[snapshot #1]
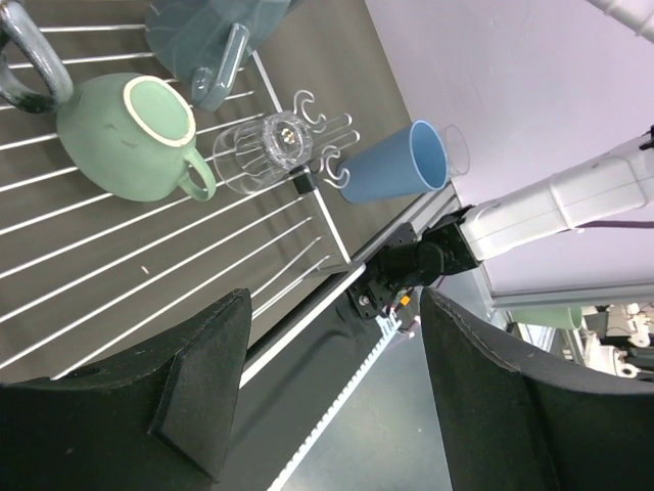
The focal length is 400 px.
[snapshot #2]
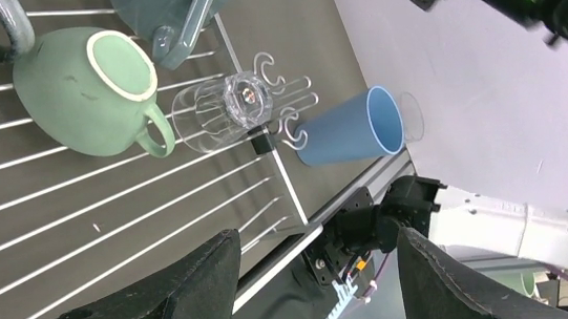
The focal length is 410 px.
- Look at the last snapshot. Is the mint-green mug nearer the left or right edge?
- left
